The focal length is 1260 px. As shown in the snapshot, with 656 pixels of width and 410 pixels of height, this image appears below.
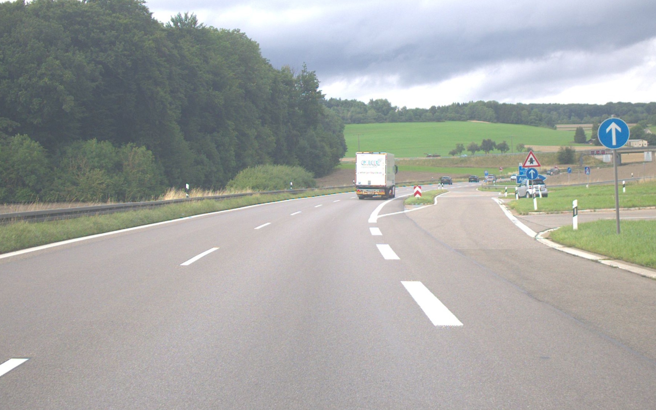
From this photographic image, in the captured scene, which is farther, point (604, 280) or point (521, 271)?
point (521, 271)

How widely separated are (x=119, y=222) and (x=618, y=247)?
1658 cm

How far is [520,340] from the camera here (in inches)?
474

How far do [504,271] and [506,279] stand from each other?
1.93 metres

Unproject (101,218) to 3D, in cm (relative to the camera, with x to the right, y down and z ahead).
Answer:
(-648, 37, 3597)

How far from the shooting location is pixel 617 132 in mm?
29846

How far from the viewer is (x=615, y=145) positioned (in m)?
29.6

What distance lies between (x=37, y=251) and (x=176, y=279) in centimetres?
796

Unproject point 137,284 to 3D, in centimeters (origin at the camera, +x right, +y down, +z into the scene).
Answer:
(-273, 113, 1803)

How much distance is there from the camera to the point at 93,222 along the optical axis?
34.4 metres

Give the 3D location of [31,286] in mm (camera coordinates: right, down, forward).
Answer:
(-4134, 1129, 17507)

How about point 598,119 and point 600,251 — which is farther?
point 598,119

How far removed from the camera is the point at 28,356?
35.1 ft

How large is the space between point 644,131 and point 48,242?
14077mm

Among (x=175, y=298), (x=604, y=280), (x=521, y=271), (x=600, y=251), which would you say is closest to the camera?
(x=175, y=298)

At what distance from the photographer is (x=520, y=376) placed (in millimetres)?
9941

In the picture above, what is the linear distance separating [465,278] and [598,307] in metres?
4.61

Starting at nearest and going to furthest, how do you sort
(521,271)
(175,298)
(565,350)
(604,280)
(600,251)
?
1. (565,350)
2. (175,298)
3. (604,280)
4. (521,271)
5. (600,251)

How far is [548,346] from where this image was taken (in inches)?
463

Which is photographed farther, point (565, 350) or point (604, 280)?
point (604, 280)

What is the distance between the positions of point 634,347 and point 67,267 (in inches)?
476

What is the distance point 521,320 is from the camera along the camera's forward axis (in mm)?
13905

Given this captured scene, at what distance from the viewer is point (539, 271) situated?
2135cm
